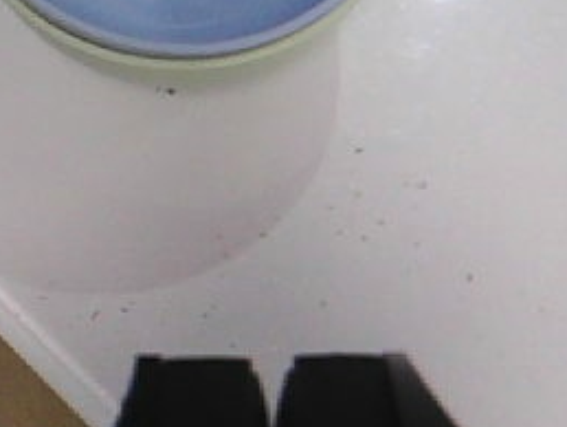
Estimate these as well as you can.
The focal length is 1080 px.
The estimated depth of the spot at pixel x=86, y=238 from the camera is 340 millimeters.
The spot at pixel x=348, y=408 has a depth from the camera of 106 millimeters.
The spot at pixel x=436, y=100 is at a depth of 363 millimeters.
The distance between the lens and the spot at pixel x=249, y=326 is 335 millimeters.
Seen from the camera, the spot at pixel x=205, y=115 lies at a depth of 355 millimeters.
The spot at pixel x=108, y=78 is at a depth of 356 millimeters.
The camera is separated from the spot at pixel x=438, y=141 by 358 millimeters.
